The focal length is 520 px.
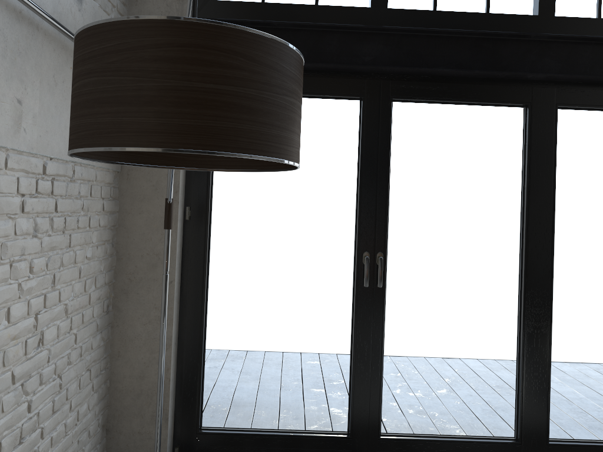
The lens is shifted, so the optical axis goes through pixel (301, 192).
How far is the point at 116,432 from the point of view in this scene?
9.58 feet

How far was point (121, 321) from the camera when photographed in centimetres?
294

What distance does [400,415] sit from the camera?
3.99 m

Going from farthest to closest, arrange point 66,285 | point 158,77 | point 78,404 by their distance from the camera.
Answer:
1. point 78,404
2. point 66,285
3. point 158,77

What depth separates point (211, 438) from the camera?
120 inches

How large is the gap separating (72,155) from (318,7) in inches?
88.1

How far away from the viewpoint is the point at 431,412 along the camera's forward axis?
160 inches

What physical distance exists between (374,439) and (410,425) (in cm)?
85

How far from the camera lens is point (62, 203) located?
87.8 inches

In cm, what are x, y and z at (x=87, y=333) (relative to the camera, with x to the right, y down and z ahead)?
(-105, 70, 257)

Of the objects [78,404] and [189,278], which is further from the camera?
[189,278]

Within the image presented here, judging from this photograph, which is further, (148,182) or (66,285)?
(148,182)

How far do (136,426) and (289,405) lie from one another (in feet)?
4.88

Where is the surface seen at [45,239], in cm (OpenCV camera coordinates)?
(-103, 19, 209)

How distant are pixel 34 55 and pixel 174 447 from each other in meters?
2.32

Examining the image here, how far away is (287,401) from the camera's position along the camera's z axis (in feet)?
13.7

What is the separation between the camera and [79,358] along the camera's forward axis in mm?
2488

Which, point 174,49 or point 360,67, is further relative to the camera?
point 360,67

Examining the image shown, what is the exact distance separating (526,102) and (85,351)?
282cm

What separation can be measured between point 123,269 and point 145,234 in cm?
23

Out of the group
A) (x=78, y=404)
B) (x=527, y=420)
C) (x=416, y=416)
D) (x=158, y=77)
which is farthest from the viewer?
(x=416, y=416)

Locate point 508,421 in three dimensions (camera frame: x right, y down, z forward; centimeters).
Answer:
(157, 174, 396)

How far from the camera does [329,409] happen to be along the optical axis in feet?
13.3
